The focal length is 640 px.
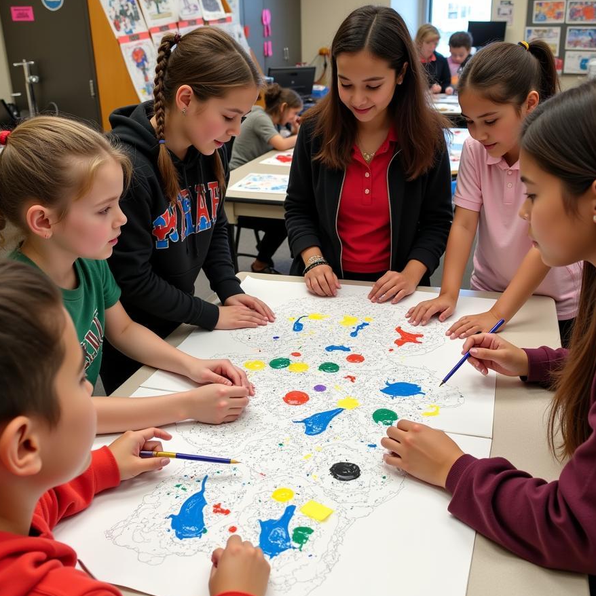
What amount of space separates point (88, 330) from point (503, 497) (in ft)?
2.68

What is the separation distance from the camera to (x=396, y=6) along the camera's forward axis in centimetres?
678

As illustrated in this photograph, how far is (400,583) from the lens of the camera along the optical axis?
0.75 m

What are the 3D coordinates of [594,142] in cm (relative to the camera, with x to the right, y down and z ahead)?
(37, -20, 80)

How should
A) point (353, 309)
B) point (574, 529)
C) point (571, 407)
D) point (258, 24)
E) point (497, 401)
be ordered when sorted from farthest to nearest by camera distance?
1. point (258, 24)
2. point (353, 309)
3. point (497, 401)
4. point (571, 407)
5. point (574, 529)

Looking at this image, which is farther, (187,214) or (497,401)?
(187,214)

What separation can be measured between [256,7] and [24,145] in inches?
213

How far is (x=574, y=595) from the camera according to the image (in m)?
0.74

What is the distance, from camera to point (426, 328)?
4.63ft

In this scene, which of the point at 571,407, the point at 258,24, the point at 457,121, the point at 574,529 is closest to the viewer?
the point at 574,529

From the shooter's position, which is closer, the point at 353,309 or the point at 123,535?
the point at 123,535

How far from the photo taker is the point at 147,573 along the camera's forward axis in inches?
30.6

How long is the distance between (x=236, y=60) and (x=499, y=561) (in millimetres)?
1104

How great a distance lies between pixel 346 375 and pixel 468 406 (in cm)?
23

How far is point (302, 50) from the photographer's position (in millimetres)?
7078

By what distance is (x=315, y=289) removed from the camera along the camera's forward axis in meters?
1.59

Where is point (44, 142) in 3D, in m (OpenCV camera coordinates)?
(-0.44, -0.27, 1.09)

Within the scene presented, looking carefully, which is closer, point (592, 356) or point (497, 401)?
point (592, 356)

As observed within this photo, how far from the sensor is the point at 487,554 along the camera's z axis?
79cm

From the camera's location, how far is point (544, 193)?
0.87 m

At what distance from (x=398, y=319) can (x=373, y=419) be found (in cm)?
43

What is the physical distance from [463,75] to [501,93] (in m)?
0.11

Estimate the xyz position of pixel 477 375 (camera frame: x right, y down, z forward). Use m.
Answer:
(0.34, 0.15, 1.20)
